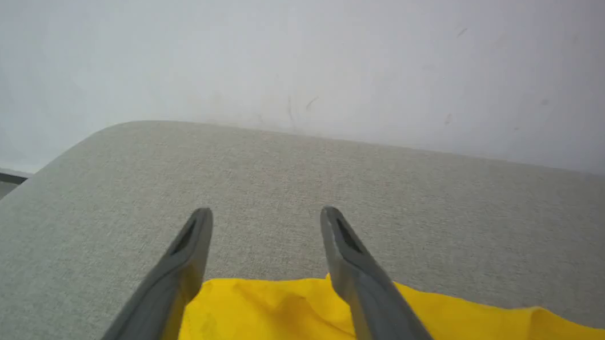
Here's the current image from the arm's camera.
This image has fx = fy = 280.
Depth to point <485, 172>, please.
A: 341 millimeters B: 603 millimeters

A: 341 millimeters

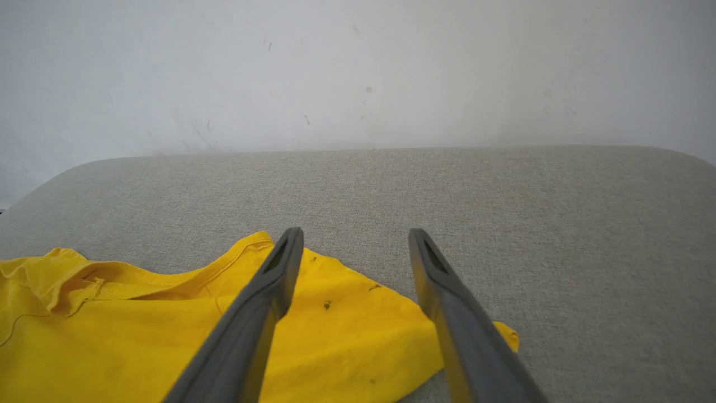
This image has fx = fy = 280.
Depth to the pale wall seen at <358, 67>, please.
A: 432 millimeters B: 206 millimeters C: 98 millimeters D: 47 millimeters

A: 432 millimeters

